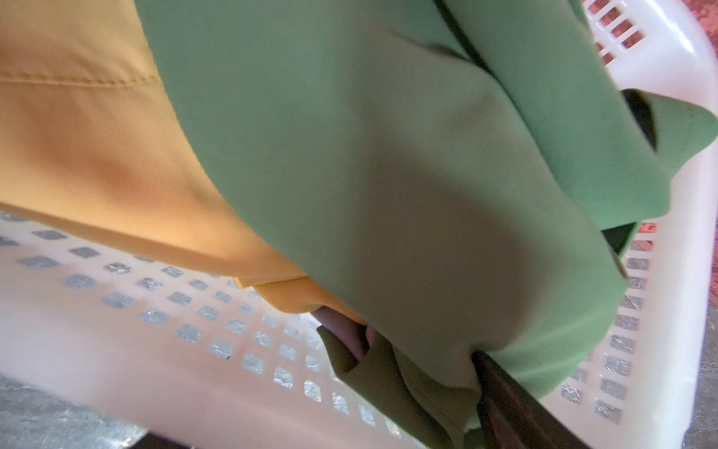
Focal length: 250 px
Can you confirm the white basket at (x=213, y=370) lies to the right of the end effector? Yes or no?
No
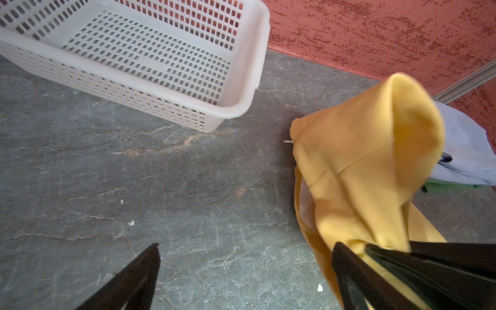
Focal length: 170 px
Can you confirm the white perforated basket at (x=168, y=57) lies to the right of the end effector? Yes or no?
No
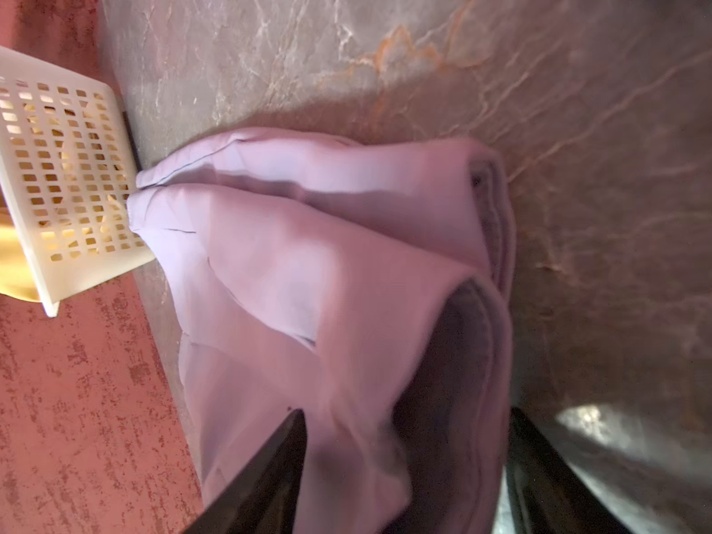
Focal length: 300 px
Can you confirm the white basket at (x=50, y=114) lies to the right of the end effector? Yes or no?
No
